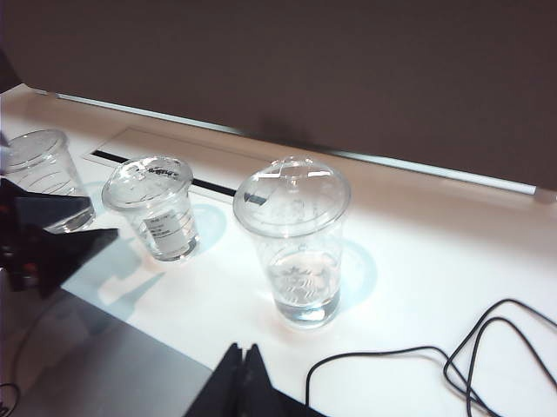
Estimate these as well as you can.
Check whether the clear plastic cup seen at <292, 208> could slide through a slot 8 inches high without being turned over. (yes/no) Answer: yes
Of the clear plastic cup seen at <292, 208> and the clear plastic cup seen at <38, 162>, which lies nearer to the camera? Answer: the clear plastic cup seen at <292, 208>
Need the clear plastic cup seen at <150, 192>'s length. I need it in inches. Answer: 4.6 inches
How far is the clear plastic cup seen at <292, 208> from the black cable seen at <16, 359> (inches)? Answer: 12.3 inches
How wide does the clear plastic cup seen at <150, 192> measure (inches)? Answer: 3.0 inches
